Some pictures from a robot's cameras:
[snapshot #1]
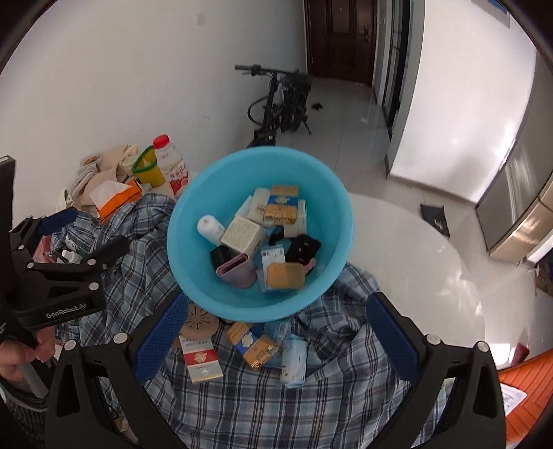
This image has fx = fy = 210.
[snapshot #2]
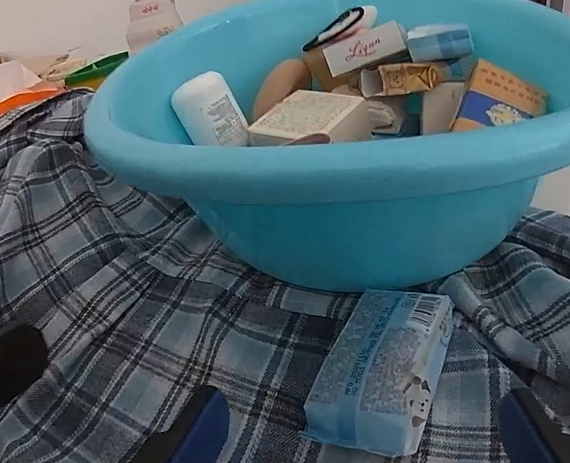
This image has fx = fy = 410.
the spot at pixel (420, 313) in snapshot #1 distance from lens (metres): 0.326
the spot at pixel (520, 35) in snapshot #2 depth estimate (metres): 0.237
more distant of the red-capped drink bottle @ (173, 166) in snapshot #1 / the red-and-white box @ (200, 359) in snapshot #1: red-capped drink bottle
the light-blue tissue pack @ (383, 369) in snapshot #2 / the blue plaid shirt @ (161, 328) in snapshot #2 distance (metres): 0.126
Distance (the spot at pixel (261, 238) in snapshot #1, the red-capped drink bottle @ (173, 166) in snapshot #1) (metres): 0.277
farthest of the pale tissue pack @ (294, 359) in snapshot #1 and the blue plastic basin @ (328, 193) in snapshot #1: blue plastic basin
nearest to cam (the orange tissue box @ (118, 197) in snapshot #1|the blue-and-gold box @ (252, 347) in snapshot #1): blue-and-gold box
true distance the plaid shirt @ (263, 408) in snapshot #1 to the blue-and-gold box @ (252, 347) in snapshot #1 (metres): 0.119
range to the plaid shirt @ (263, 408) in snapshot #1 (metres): 0.262
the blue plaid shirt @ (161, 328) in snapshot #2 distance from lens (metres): 0.214
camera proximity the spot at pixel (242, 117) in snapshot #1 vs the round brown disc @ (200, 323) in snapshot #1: round brown disc @ (200, 323) in snapshot #1
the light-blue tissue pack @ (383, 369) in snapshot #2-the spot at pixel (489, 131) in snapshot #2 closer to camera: spot at pixel (489, 131) in snapshot #2
